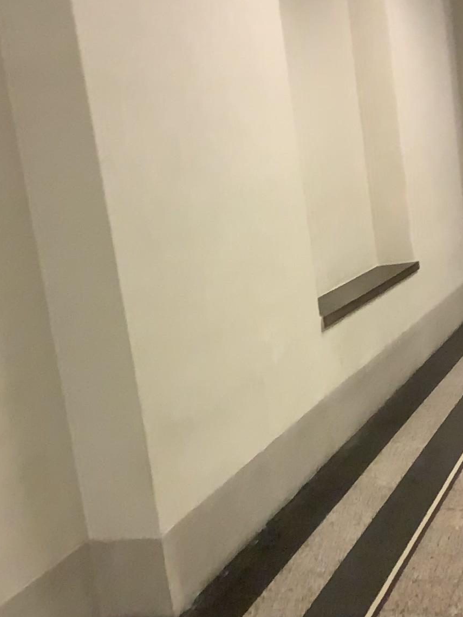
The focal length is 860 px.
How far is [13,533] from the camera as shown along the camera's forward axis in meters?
2.70

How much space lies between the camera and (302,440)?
13.3 feet

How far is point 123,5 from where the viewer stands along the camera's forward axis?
9.52ft

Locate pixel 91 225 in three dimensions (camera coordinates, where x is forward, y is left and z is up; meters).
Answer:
(2.80, 0.45, 0.27)

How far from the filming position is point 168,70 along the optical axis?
3.15 meters

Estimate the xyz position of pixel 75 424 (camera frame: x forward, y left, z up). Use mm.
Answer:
(2949, 531, -391)

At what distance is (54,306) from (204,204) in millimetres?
787

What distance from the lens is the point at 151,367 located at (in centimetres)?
299

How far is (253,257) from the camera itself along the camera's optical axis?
3698mm

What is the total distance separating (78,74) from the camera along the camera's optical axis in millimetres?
2722

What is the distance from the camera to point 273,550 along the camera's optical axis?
334 cm

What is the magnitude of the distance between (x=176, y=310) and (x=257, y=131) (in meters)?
1.08

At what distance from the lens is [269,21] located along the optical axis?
4006 mm

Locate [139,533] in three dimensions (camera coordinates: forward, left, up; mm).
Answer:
(2957, 311, -764)
